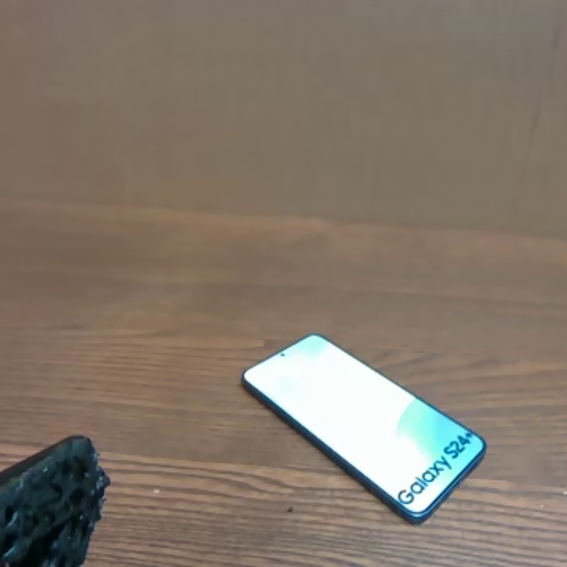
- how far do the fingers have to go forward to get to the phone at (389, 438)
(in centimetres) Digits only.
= 16.9
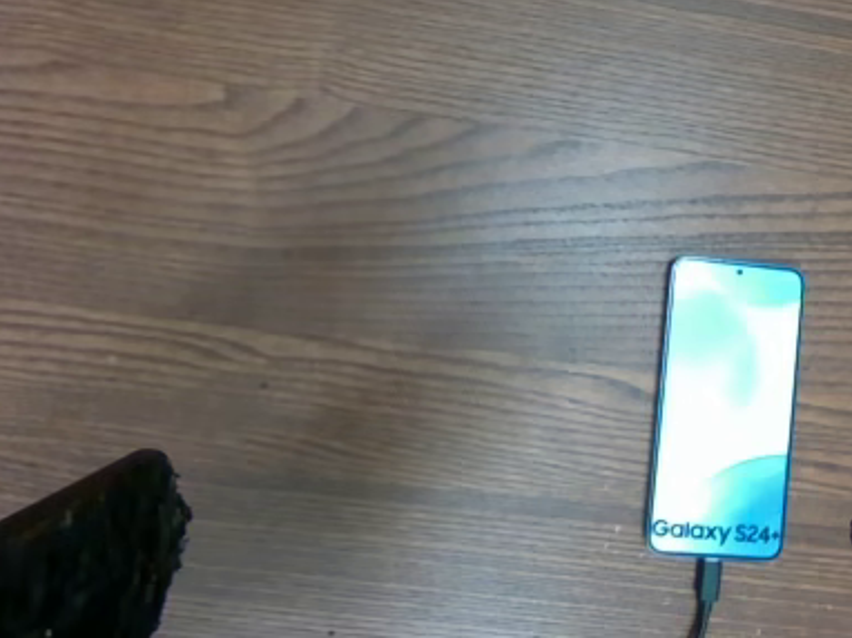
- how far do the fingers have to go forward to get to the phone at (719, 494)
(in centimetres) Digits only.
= 21.6
